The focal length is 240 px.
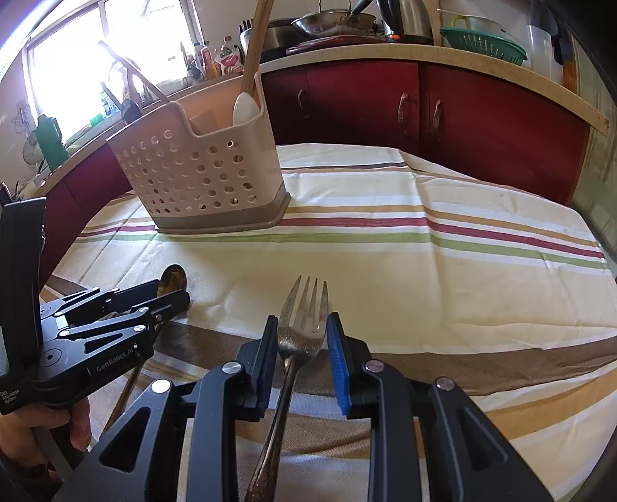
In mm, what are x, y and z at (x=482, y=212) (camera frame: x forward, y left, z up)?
(194, -195, 55)

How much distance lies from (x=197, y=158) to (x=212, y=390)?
18.6cm

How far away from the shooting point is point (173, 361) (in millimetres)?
149

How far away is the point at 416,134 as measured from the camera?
43.0cm

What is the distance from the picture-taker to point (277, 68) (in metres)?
0.570

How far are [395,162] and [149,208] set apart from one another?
34.0cm

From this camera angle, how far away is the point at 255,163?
0.186 m

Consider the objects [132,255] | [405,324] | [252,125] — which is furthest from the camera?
[132,255]

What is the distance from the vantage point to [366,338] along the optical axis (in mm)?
139

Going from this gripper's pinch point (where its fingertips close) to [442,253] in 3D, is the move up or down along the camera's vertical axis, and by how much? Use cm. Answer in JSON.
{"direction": "up", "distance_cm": 4.6}

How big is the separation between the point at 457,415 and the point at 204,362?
152mm

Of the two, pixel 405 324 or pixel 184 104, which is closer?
pixel 405 324

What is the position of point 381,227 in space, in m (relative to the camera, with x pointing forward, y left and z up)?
(0.201, -0.072, 0.033)

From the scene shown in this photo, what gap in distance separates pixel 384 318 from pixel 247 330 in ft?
0.307

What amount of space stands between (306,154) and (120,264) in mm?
341

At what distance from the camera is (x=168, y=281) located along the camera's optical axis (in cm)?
18.3

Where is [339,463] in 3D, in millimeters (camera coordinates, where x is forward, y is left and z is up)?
(92, -20, -106)

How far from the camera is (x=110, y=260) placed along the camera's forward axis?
0.260m

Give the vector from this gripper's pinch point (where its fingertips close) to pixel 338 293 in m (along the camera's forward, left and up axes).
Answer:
(0.037, -0.025, 0.016)

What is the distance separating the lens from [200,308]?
0.584 feet

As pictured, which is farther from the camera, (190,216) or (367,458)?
(190,216)

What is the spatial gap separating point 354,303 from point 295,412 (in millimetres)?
82

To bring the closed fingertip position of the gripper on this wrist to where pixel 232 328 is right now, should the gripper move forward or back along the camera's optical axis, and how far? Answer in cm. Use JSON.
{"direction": "forward", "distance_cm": 3.2}

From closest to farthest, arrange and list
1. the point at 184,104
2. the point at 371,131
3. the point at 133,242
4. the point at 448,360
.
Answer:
the point at 448,360
the point at 184,104
the point at 133,242
the point at 371,131

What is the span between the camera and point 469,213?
196 mm

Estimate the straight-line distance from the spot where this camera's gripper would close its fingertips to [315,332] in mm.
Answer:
17

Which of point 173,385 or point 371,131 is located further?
point 371,131
